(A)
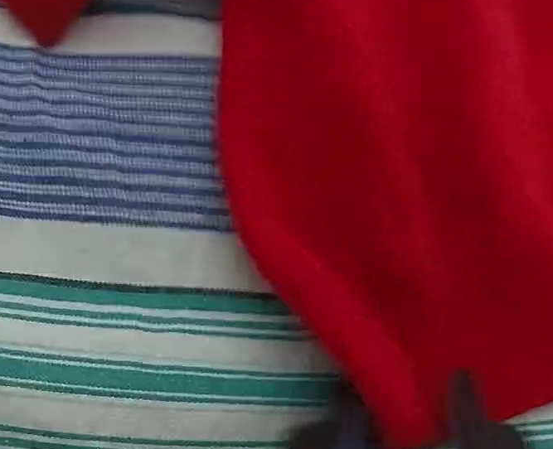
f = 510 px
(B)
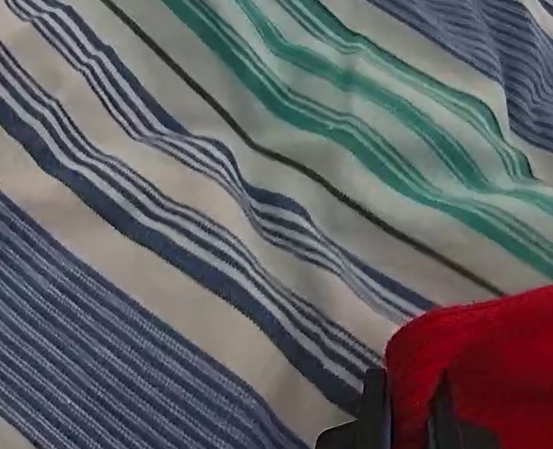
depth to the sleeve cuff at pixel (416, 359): 0.110 m
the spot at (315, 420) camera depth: 0.128 m
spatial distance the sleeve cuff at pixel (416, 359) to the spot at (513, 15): 0.153 m
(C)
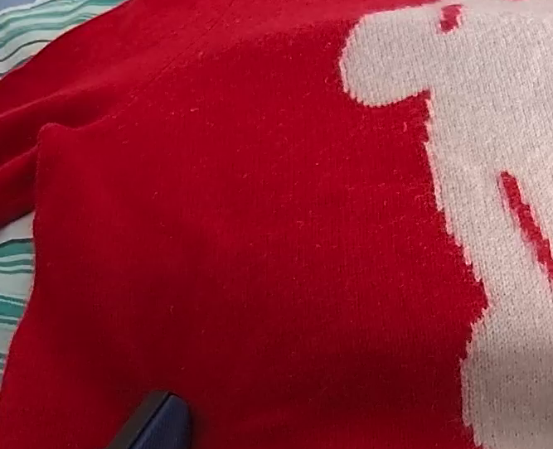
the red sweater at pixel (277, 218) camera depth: 0.119 m
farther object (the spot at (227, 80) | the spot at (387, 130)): The spot at (227, 80)
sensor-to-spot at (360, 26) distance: 0.157 m
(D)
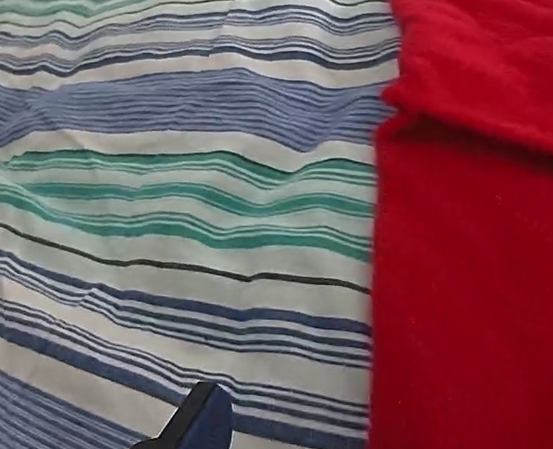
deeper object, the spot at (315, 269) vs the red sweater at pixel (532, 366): The spot at (315, 269)
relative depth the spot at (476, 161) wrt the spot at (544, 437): 0.067 m
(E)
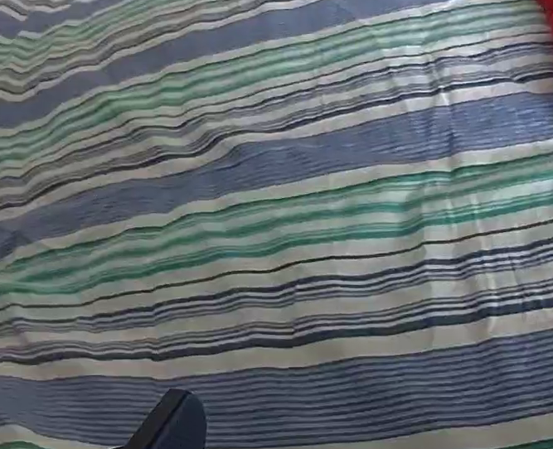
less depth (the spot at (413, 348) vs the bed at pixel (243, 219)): The spot at (413, 348)
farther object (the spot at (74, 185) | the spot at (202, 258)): The spot at (74, 185)
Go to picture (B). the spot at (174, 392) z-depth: 0.131 m
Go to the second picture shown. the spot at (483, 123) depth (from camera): 0.165 m
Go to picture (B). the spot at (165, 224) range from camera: 0.149 m
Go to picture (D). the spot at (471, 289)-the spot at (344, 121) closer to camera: The spot at (471, 289)
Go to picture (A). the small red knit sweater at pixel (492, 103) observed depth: 0.140 m
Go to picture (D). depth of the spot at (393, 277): 0.177 m
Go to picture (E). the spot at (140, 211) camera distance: 0.457 m
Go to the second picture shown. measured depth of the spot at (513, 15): 0.183 m
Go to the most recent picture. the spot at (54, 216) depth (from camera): 0.505 m
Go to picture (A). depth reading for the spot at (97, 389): 0.116 m
